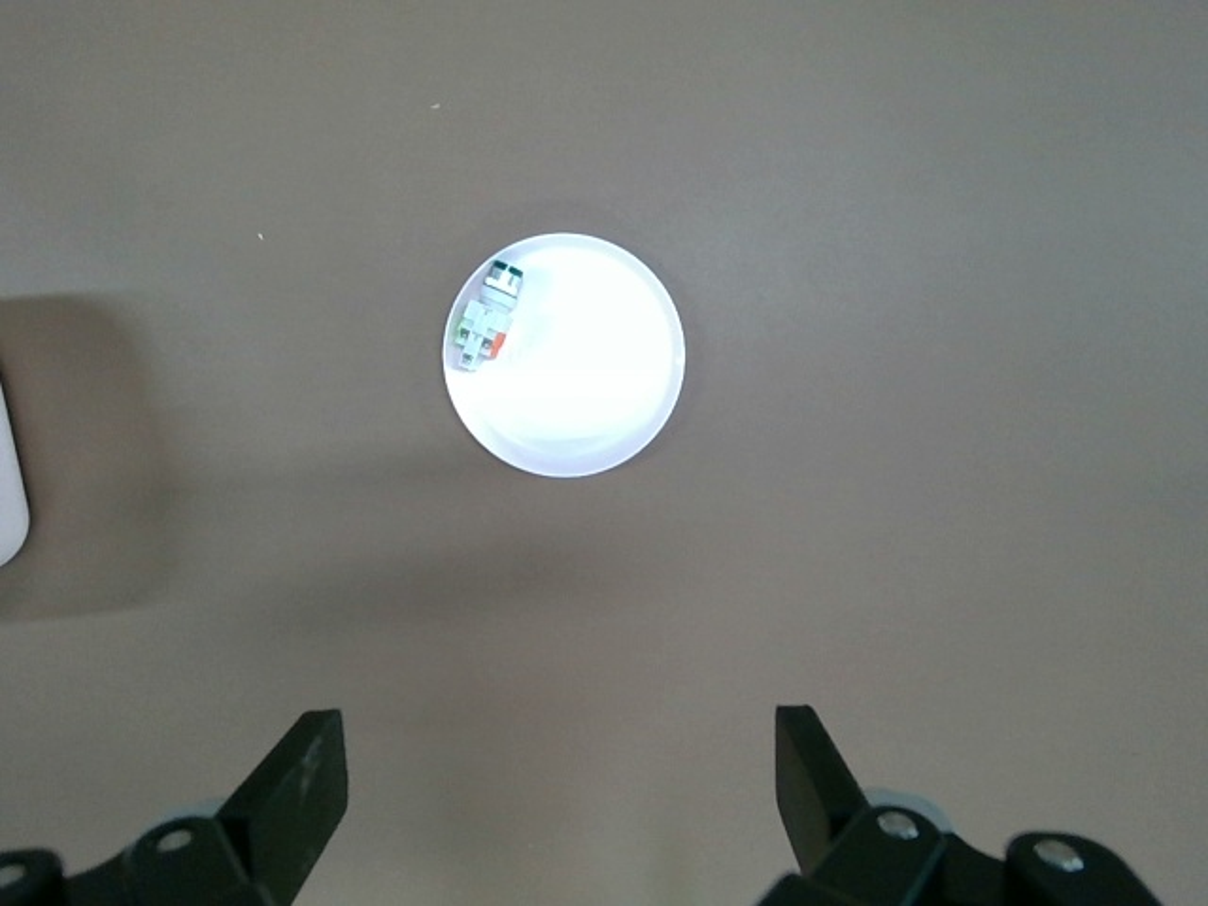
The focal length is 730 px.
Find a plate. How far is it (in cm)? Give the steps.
Pixel: (580, 385)
Opposite edges: (563, 234), (563, 476)
Size in the image = 476 - 234 = 242 px
Real size ≈ 18.5 cm
Distance = focal length · real size / size in the image = 730 · 18.5 / 242 = 55.8 cm
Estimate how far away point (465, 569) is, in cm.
59.7
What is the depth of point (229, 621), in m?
0.603
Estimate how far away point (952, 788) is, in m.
0.623
